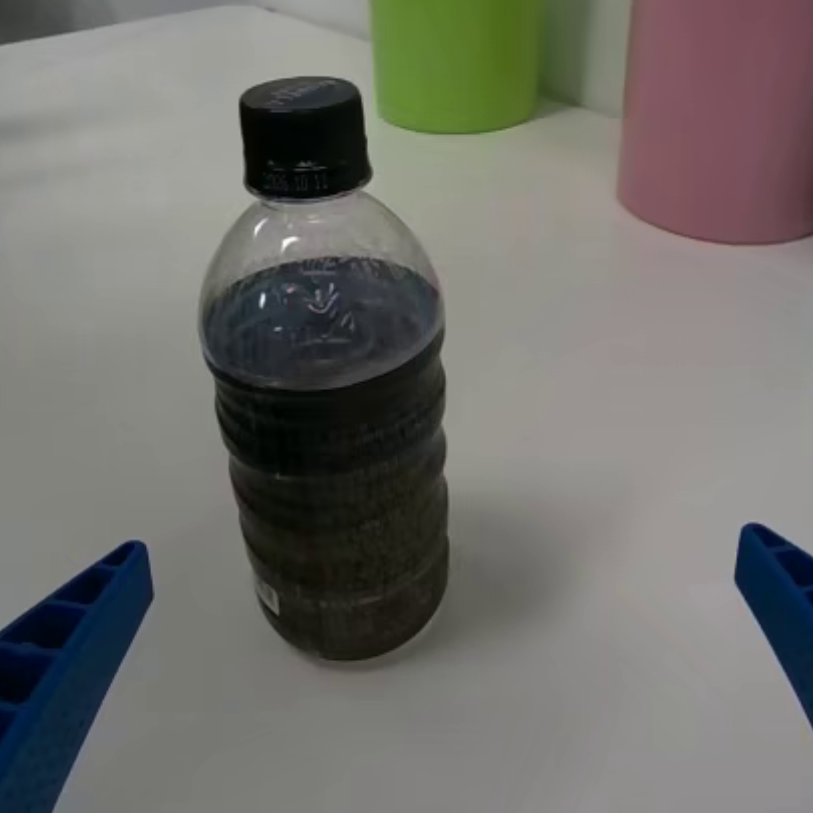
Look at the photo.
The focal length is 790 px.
1. For someone facing the lens head-on, which arm, left or right, would have to reach across their body to touch the pink bin near (763, 13)?
Right.
2. Suppose two grippers wait at opposite side edges of the image. Which one, right or left, has the shorter reach to the pink bin near (763, 13)?
Right.
